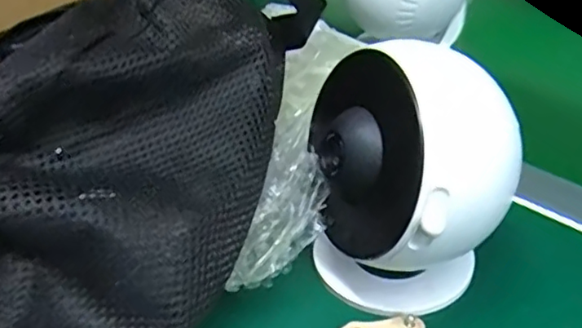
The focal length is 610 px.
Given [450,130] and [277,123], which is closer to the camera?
[450,130]

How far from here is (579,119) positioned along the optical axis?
0.907 metres

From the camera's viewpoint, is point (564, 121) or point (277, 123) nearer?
point (277, 123)

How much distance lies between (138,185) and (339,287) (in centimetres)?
11.5

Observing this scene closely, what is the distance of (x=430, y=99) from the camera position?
0.830 ft

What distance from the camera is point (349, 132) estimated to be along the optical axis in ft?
0.922

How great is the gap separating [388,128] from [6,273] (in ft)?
0.535

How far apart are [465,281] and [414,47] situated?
127mm

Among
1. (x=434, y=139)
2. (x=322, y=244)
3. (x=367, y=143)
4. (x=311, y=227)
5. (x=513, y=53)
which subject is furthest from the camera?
(x=513, y=53)

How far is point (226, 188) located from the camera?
29.9 centimetres

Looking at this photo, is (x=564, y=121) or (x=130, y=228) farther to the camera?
(x=564, y=121)

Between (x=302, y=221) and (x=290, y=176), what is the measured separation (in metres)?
0.033

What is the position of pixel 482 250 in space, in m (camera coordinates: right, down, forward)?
(0.104, 0.047, 0.334)

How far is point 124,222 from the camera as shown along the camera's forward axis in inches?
10.57

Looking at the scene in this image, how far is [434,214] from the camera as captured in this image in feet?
0.814

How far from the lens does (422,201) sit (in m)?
0.248

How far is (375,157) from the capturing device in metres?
0.271

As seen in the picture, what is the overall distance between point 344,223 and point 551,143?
745 mm

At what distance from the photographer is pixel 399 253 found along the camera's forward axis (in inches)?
10.42

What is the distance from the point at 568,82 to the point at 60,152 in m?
0.817

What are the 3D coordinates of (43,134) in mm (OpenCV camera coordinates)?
(-104, -13, 256)

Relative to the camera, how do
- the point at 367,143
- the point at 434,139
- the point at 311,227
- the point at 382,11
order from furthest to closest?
the point at 382,11 → the point at 311,227 → the point at 367,143 → the point at 434,139

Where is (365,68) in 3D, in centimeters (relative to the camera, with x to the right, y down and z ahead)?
(3.5, -4.4, 28.4)
